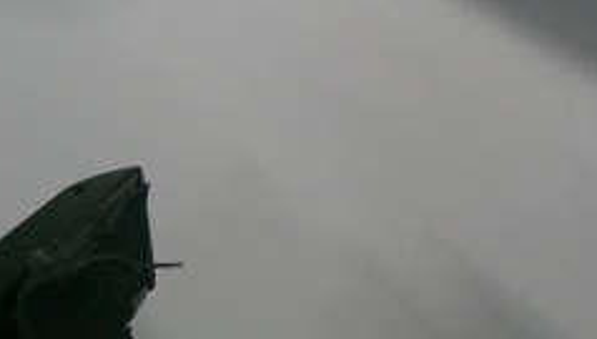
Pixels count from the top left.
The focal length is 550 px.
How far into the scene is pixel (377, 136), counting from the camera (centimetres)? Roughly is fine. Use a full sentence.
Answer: The estimated depth of pixel (377, 136) from the camera is 16 centimeters.
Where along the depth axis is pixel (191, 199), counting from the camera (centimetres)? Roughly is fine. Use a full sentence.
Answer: Pixel (191, 199) lies at roughly 16 centimeters from the camera.
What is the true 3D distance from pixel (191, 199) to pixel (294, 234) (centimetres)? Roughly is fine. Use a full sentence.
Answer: The real-world distance between pixel (191, 199) and pixel (294, 234) is approximately 3 centimeters.
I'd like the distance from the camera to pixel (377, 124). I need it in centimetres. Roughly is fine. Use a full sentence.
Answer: The photo places pixel (377, 124) at a depth of 16 centimeters.
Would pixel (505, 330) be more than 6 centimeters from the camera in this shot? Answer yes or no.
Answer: Yes
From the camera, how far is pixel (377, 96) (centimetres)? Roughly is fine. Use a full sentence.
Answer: Pixel (377, 96) is at a depth of 17 centimeters.
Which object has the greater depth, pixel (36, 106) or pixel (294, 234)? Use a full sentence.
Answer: Depth comparison of pixel (36, 106) and pixel (294, 234): the farther is pixel (36, 106).
